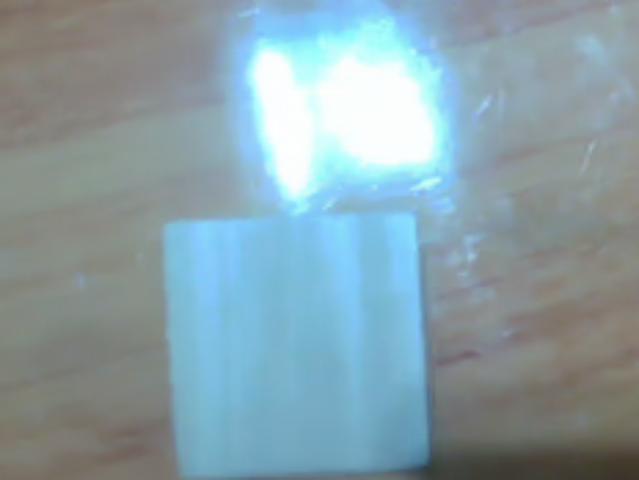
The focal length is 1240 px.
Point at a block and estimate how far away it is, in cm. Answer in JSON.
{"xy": [298, 348], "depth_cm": 28.6}
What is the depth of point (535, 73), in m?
0.341
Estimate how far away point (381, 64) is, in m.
0.342
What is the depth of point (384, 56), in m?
0.342
